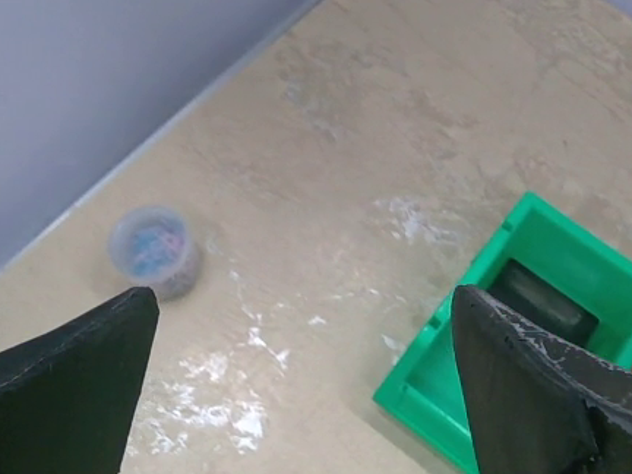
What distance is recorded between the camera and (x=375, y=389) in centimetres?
43.1

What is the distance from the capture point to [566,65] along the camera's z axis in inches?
21.57

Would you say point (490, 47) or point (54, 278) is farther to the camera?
point (490, 47)

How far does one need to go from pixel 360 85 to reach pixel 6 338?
0.37 metres

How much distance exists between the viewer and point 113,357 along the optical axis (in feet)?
0.39

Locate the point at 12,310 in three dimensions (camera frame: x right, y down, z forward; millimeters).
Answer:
(-236, 57, 451)

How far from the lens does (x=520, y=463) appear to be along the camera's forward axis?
0.10 m

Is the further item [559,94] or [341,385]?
[559,94]

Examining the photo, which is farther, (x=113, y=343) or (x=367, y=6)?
(x=367, y=6)

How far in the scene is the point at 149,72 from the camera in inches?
19.22

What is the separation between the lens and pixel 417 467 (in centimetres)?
41.1

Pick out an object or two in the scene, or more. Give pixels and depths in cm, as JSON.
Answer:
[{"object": "dark card", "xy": [536, 297], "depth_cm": 45.0}]

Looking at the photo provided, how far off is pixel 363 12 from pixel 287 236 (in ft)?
0.84

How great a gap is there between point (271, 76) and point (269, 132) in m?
0.06

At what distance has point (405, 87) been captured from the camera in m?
0.53

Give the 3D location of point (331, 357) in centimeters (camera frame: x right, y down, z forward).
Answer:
(1.2, 9.2, 43.9)

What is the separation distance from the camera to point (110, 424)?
11.9 cm

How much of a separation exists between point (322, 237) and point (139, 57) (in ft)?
0.70
